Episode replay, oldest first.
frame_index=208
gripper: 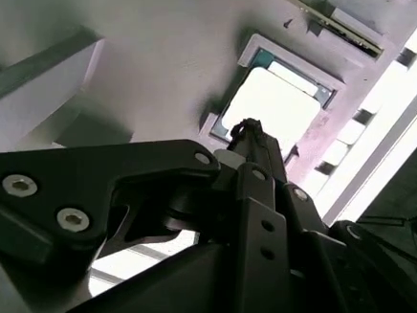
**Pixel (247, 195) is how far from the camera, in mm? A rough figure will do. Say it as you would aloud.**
One hundred six millimetres

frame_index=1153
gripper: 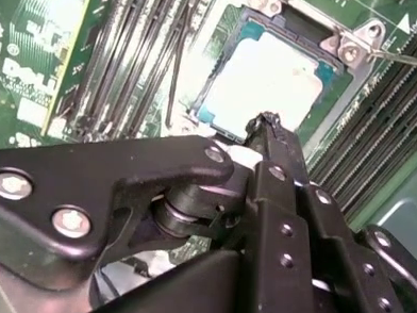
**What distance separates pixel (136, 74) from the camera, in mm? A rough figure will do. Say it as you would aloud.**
Two hundred one millimetres

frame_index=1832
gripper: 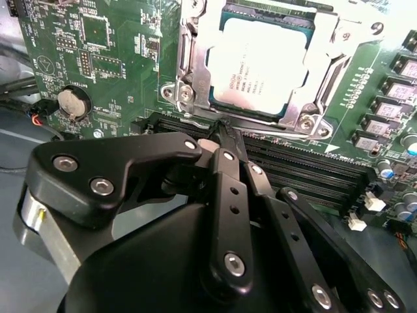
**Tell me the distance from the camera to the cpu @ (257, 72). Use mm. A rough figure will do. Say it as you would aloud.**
One hundred thirty millimetres

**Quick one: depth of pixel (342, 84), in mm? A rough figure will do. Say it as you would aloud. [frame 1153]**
One hundred ninety-four millimetres

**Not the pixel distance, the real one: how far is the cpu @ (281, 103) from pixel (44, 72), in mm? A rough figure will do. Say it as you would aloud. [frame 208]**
One hundred fourteen millimetres

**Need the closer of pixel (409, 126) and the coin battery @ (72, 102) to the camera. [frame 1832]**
Pixel (409, 126)

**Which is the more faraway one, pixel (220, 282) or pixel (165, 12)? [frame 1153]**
Pixel (165, 12)

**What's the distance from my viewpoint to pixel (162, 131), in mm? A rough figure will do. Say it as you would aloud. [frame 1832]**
One hundred seventy-one millimetres

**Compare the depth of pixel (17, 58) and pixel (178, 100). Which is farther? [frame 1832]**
Pixel (17, 58)

